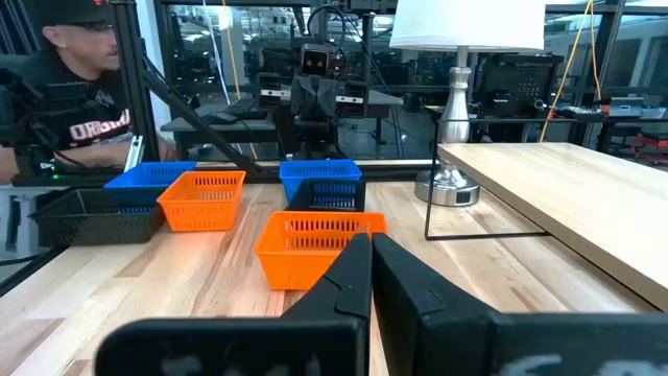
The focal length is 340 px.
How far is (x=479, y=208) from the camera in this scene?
630 mm

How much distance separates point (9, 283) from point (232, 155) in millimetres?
414

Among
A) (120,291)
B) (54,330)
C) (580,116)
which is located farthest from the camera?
(580,116)

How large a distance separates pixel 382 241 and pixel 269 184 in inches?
26.13

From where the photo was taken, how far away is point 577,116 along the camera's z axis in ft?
8.359

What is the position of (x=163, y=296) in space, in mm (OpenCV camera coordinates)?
(-201, 119, 381)

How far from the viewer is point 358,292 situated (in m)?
0.067

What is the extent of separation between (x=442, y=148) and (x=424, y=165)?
1.258ft

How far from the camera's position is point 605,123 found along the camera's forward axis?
2694 millimetres

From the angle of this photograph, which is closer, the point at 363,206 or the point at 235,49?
the point at 363,206

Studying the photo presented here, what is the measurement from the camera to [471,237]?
0.519 metres

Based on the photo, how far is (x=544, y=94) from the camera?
2349 mm

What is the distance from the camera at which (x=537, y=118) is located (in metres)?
2.339

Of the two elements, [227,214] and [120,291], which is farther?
[227,214]

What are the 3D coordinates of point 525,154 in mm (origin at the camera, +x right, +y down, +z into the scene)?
(228, -45, 421)

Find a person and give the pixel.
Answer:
(88,54)

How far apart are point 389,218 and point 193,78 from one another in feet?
9.736

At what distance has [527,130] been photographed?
244.0 cm
